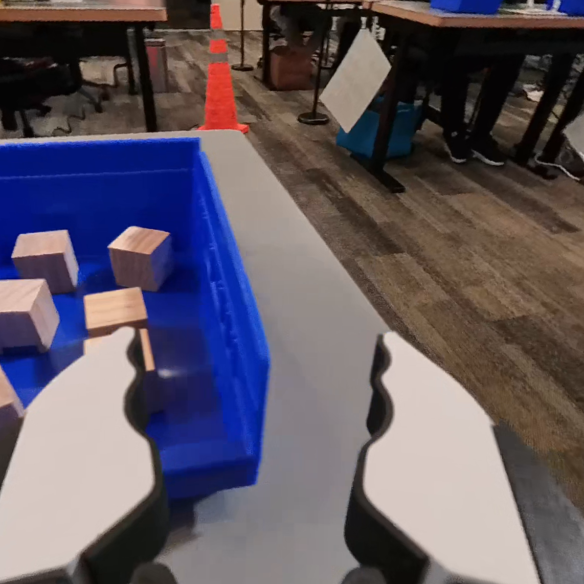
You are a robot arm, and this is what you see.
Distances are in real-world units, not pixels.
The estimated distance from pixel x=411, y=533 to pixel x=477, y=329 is one hundred fifty-six centimetres.
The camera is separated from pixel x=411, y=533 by six centimetres.
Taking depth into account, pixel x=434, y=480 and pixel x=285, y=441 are eighteen centimetres apart.
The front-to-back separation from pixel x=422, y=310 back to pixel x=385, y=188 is ninety-one centimetres.
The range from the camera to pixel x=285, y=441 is twenty-five centimetres.
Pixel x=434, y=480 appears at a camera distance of seven centimetres.
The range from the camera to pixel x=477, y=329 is one hundred forty-nine centimetres.
